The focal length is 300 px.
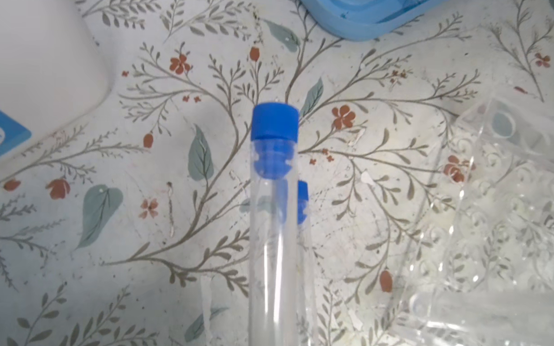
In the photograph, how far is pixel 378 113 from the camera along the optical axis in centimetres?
19.5

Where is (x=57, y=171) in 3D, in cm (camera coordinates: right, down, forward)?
(-12.1, 0.0, 16.4)

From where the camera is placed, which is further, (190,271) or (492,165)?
(492,165)

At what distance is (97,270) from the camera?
0.490 ft

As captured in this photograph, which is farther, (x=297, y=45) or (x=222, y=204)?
(x=297, y=45)

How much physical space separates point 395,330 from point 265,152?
12.1 centimetres

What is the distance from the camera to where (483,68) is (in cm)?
21.4

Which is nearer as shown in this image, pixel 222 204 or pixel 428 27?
pixel 222 204

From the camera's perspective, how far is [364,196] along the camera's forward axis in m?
0.18

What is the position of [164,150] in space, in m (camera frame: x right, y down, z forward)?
(-0.064, -0.012, 0.174)

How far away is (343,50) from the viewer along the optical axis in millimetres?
208

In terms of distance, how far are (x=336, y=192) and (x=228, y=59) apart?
4.08 inches

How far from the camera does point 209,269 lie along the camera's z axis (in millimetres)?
155

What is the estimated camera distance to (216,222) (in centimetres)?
16.3

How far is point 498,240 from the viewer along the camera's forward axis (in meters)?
0.17

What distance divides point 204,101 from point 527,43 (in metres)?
0.23

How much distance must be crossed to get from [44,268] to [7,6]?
0.361 ft

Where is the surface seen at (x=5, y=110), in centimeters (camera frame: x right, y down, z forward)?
(-11.8, -2.5, 13.2)

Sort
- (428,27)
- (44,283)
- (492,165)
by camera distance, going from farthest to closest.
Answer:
(428,27) > (492,165) > (44,283)

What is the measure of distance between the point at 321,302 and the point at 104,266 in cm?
11.4

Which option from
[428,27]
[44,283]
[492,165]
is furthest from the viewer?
[428,27]

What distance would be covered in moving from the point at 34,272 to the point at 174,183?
80mm

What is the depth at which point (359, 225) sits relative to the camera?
6.71 inches
